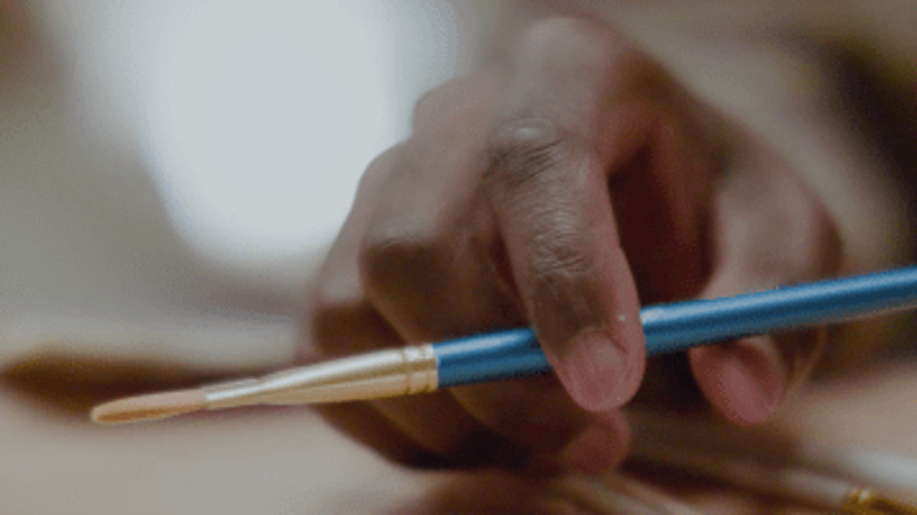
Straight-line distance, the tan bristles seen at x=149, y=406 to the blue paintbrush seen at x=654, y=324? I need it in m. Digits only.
0.092
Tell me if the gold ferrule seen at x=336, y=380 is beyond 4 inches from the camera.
yep
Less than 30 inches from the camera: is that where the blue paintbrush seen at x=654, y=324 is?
yep
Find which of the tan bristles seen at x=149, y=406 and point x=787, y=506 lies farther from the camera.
point x=787, y=506
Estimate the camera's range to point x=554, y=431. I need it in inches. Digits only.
12.1
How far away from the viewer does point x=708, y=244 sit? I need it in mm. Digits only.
352
